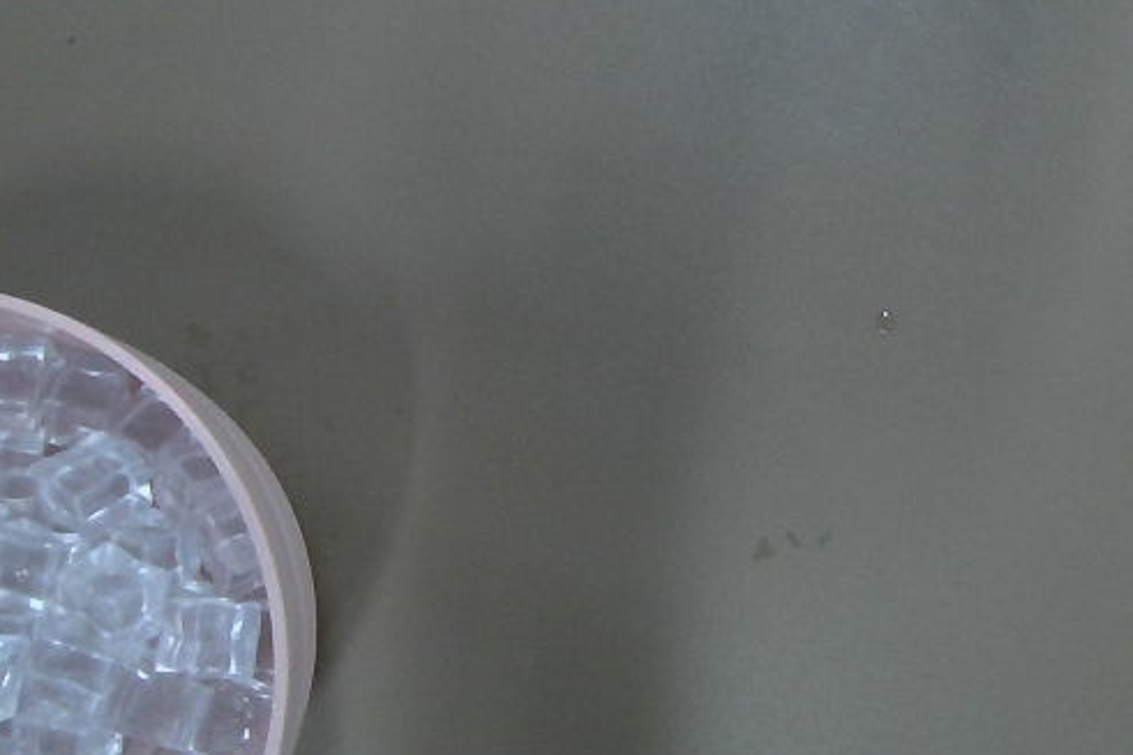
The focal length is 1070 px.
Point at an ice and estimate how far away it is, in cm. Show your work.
Location: (211, 633)
Endpoints: (163, 631), (256, 642)
Size in pixels = √((256 - 163)² + (642 - 631)²) = 94 px
Real size ≈ 2.7 cm
Distance = focal length × real size / size in pixels = 1070 × 2.7 / 94 = 30.7 cm
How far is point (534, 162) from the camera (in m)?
0.369
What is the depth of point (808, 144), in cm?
36.5
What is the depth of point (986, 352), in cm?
36.1
